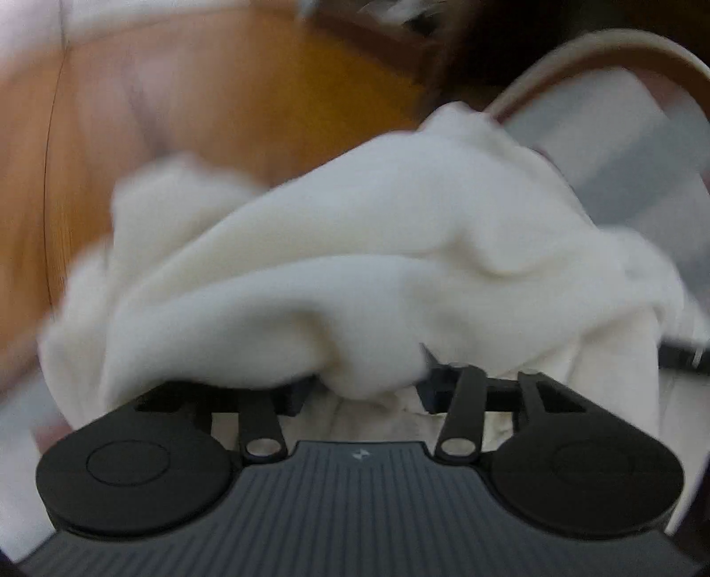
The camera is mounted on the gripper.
Operator: Between the surface at x=132, y=137 and the surface at x=272, y=477, how far is it (centimeters)?
Robot: 36.7 cm
Operator: Of the surface at x=178, y=124 and the surface at x=494, y=392, which lies nearer to the camera?
Robot: the surface at x=494, y=392
Operator: The surface at x=179, y=150 to the surface at x=437, y=17, how far (centimeters)?
Robot: 59.6 cm
Operator: Need depth of the surface at x=132, y=137 from the camera. I need it in centimeters.
Robot: 26.8 cm
Operator: What's the depth to the surface at x=179, y=150 (centimeters)?
Robot: 27.3 cm
Operator: Estimate the camera's range to the surface at x=510, y=112. I need it in centimeters.
Robot: 29.9 cm
Operator: whether the surface at x=437, y=17 is farther from the viewer than the surface at x=272, y=477
Robot: yes
